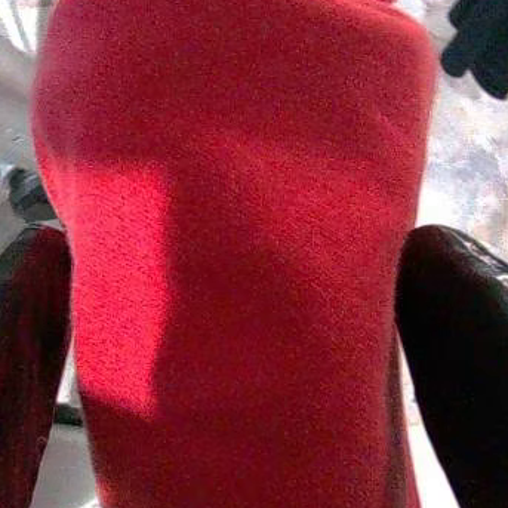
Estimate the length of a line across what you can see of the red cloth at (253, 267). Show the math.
True span ≈ 4.1 cm
Edge pixels: (74, 265), (394, 269)
Apparent span = √((394 - 74)² + (269 - 265)²) = 320 px
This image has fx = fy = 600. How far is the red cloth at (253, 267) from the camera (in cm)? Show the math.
Distance from the camera = focal length · true span / apparent span = 600 · 4.1 / 320 = 7.7 cm
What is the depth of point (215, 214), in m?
0.075
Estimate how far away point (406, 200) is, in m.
0.081
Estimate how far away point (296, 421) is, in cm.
7.2
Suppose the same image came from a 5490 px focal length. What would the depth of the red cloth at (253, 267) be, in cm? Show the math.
Distance from the camera = focal length · true span / apparent span = 5490 · 4.1 / 320 = 70.3 cm
